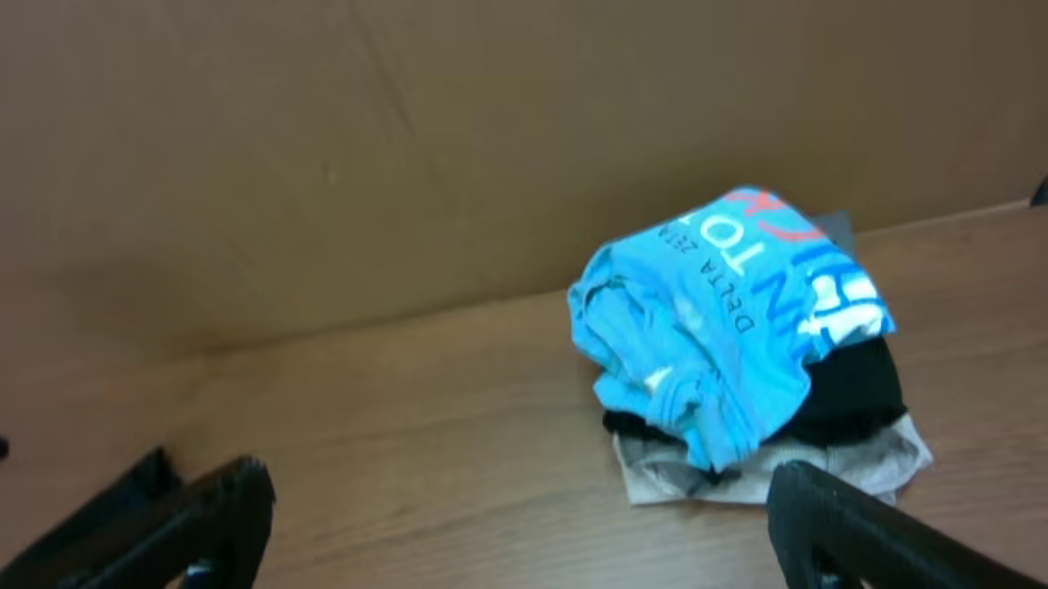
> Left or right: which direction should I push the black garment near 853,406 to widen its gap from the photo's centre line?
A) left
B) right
B
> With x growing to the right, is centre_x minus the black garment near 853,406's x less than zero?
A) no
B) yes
B
